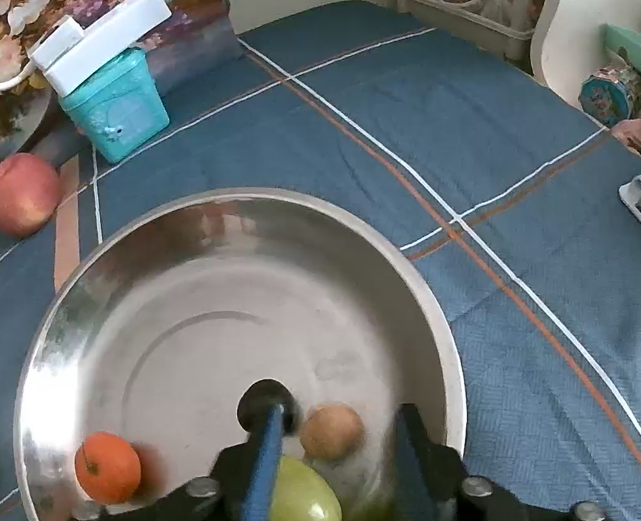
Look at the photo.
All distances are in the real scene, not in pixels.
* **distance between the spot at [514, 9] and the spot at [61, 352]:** 508 millimetres.
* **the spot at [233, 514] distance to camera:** 65 millimetres.
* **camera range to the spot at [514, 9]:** 319 millimetres.
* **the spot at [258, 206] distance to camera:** 201 millimetres.
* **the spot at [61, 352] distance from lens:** 184 millimetres.
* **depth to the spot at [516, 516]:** 56 millimetres.
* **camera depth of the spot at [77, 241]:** 249 millimetres.
